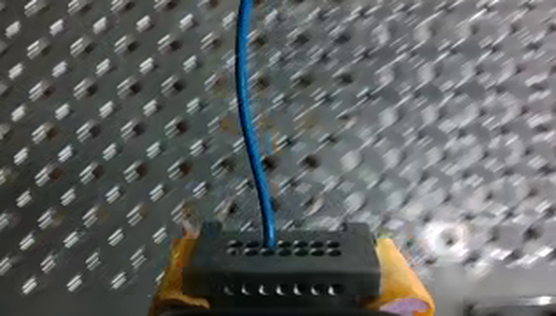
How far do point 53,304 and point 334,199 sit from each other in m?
0.136

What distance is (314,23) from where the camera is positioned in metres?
0.252

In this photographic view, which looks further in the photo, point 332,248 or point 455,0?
point 455,0

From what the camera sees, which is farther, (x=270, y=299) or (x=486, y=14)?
(x=486, y=14)

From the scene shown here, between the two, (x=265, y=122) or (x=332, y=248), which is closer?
(x=332, y=248)

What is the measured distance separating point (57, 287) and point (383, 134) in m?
0.165

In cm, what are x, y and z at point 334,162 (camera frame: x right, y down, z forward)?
(2.6, 0.2, 24.6)

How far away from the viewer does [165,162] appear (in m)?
0.243

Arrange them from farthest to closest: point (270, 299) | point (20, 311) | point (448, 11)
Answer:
point (448, 11)
point (20, 311)
point (270, 299)

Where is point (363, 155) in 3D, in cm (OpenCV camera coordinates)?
(4.0, -0.1, 24.6)

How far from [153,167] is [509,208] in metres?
0.166

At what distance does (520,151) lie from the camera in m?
0.249

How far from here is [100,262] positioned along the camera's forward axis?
23.8 cm

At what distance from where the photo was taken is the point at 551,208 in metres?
0.246

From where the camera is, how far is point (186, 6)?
251 mm

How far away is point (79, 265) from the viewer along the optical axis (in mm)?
237

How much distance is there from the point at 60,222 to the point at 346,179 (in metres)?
0.132

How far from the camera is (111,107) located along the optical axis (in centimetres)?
24.5

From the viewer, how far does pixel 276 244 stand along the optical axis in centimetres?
11.4

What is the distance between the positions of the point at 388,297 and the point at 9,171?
19.8cm

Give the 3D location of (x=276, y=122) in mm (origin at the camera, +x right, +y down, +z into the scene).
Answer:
(-1, -17, 247)

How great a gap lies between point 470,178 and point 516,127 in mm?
32

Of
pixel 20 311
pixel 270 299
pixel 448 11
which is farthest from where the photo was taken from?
pixel 448 11
